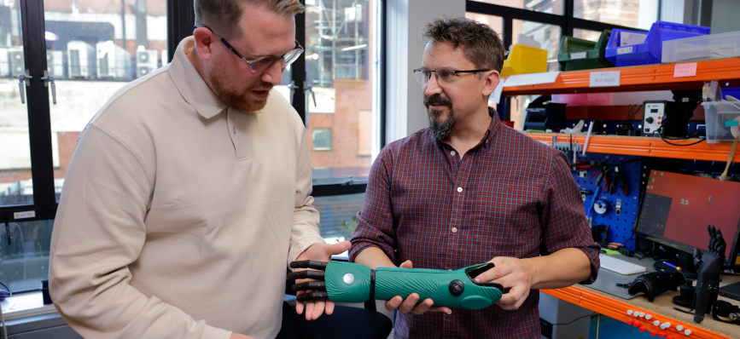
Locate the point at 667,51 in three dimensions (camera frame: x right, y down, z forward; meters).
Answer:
(1.15, -0.46, 1.72)

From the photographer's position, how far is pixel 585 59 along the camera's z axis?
2055mm

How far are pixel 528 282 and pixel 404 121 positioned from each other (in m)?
2.30

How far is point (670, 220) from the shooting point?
2.06 meters

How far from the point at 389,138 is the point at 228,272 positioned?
8.51 feet

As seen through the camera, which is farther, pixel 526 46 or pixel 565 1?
pixel 565 1

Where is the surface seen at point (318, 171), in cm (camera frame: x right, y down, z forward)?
(-37, 2, 326)

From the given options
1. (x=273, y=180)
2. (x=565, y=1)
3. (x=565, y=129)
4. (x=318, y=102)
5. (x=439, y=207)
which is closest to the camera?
(x=273, y=180)

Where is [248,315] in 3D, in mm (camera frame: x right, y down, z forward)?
(-274, 331, 1007)

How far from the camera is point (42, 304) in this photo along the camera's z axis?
232 cm

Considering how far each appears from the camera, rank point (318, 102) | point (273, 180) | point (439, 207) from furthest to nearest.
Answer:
point (318, 102)
point (439, 207)
point (273, 180)

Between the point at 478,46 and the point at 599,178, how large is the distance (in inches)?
59.8

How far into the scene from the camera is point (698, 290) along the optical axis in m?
1.49

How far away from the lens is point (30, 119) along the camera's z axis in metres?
2.33

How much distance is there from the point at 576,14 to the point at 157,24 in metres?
3.73

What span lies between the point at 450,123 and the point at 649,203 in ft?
4.80

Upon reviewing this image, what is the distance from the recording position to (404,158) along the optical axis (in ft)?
4.46

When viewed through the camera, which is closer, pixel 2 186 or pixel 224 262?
pixel 224 262

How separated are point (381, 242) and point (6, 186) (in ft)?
7.27

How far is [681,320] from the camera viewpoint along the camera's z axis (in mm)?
1518

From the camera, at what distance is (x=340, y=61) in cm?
324

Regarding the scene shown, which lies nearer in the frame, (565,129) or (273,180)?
(273,180)

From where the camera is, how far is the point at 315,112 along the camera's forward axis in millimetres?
3188
